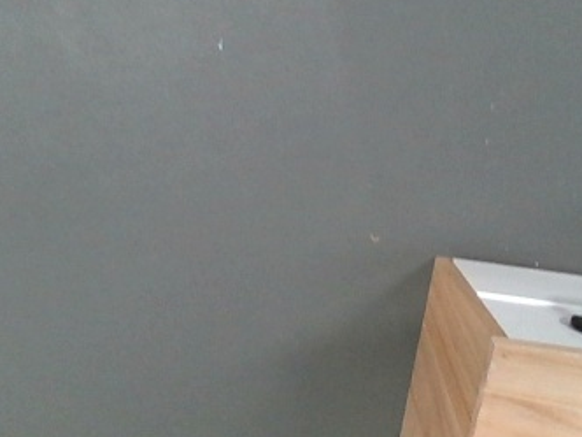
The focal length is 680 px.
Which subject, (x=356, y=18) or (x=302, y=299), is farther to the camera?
(x=302, y=299)

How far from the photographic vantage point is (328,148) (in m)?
0.576

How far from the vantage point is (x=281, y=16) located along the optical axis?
55.9cm

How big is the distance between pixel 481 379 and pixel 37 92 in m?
0.423

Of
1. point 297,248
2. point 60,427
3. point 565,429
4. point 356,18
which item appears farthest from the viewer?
point 60,427

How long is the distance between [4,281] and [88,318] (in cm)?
8.0

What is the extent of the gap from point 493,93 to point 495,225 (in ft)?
0.365

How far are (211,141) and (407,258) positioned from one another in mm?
196

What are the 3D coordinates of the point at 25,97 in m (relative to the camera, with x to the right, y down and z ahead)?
(-0.220, -0.100, 0.581)

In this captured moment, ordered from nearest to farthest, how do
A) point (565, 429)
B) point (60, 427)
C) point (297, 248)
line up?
1. point (565, 429)
2. point (297, 248)
3. point (60, 427)

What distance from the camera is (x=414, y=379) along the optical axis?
1.939 ft

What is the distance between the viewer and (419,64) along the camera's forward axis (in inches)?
22.04

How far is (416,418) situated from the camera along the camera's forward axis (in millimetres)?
556

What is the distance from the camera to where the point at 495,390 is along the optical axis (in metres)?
0.384

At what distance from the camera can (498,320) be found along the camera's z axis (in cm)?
42.0

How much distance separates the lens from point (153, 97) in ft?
1.888

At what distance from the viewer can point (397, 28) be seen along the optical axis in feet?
1.824

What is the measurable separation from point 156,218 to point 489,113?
0.972 feet

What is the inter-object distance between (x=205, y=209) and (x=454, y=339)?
0.241m

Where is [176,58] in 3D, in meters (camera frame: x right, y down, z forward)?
(-0.094, -0.131, 0.569)

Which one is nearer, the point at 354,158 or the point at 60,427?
the point at 354,158

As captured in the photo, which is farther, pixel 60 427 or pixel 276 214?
pixel 60 427

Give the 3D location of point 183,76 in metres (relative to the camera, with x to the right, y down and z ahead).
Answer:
(-0.088, -0.117, 0.571)
